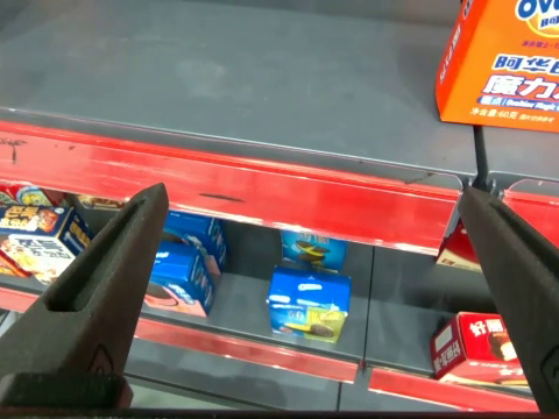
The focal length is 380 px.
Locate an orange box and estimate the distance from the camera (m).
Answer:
(553, 70), 0.174 m

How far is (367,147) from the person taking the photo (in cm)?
20.4

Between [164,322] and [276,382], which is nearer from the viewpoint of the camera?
[164,322]

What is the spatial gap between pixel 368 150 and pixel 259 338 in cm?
42.2

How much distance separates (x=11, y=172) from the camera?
249 mm

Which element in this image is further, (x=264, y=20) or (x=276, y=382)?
(x=276, y=382)

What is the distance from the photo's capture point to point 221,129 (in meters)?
0.218

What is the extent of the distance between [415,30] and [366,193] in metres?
0.141

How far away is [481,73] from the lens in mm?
182

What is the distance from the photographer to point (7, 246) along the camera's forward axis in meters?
0.533

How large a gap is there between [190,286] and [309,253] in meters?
0.180

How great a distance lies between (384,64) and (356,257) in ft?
1.375

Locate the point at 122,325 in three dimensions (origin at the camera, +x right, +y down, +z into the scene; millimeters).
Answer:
(-37, 27, 90)

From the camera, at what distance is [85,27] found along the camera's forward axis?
0.938ft

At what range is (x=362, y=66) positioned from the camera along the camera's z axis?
0.243 metres

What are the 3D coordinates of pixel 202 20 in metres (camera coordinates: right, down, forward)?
(-0.057, -0.141, 0.282)

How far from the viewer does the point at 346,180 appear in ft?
0.651

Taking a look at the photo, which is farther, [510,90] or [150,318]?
[150,318]
